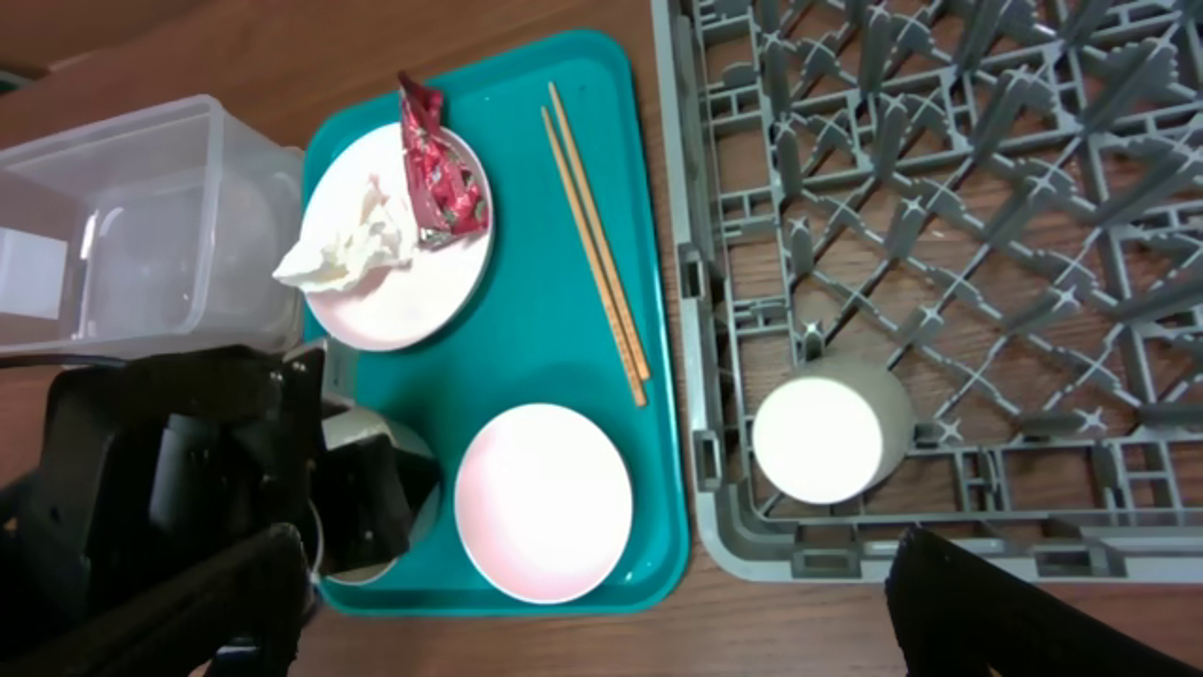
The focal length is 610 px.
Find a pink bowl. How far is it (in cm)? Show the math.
Pixel: (546, 482)
Endpoints: (544, 405), (544, 602)
Apparent size = 602 - 405 = 197 px
Physical size: about 12.0 cm
Depth = focal length * physical size / apparent size = 610 * 12.0 / 197 = 37.2 cm
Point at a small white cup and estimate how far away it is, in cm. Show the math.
Pixel: (833, 425)
Endpoints: (791, 381), (877, 480)
Apparent size = sqrt((877 - 791)^2 + (480 - 381)^2) = 131 px
Physical size: about 5.4 cm
Depth = focal length * physical size / apparent size = 610 * 5.4 / 131 = 25.1 cm
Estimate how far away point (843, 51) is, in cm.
38.8
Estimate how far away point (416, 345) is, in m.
0.481
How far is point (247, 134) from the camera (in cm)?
48.2
